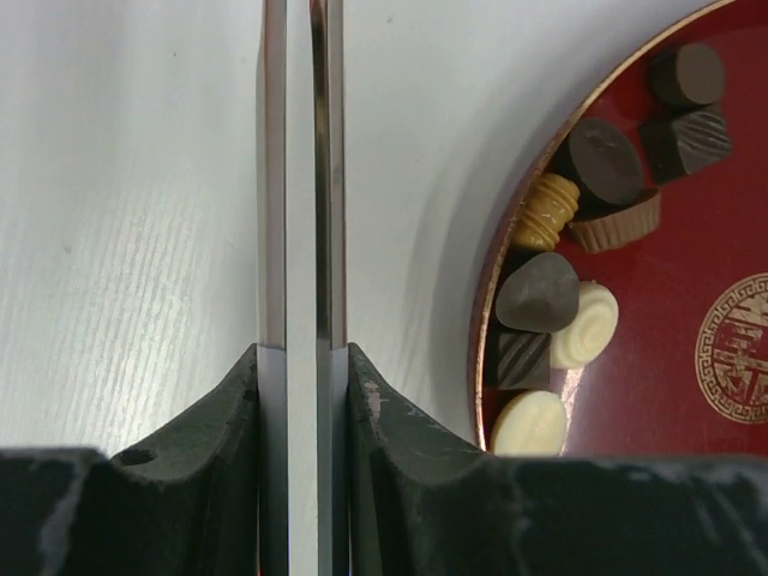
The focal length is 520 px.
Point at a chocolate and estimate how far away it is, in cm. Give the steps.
Location: (687, 141)
Opposite edges: (679, 116), (695, 172)
Size in the image = sqrt((695 - 679)^2 + (172 - 116)^2) = 58 px
True size ≈ 2.3 cm
Distance = focal length * true size / size in the image = 520 * 2.3 / 58 = 20.6 cm
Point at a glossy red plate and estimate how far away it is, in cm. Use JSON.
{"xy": [694, 387], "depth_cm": 23.2}
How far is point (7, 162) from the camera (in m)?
0.185
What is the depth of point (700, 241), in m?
0.225
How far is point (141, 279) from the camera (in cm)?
19.6
